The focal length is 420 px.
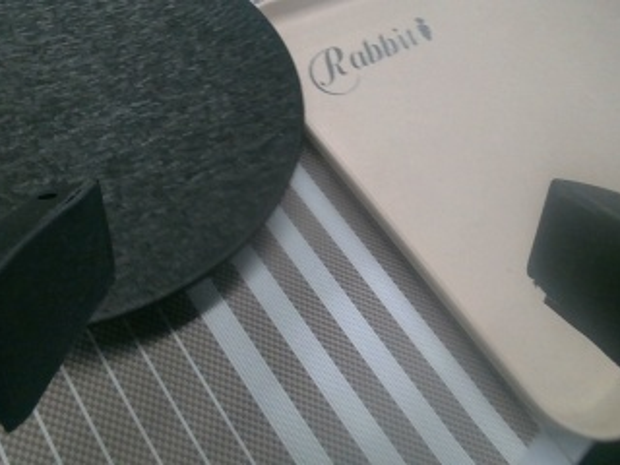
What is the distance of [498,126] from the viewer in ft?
0.80

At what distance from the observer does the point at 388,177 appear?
0.21 m

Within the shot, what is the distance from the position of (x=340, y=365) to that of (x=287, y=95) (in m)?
0.12

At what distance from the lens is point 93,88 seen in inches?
7.36

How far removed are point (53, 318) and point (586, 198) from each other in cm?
9.5

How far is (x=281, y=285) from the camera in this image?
0.18m

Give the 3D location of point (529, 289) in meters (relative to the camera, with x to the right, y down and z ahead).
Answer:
(0.103, 0.027, 0.201)

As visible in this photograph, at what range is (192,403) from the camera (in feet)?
0.49

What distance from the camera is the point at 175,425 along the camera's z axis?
145 mm

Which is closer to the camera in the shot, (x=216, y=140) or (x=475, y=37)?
(x=216, y=140)

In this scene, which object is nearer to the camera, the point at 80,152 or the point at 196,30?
the point at 80,152

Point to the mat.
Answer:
(78, 124)

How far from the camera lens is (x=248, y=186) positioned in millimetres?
172

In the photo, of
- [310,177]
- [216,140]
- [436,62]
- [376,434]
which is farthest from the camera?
[436,62]

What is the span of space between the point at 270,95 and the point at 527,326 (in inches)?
6.21

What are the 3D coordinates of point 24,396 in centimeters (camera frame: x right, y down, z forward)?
(-4.3, 2.5, 6.2)

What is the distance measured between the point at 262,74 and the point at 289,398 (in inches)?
5.72

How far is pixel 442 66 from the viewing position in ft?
0.84
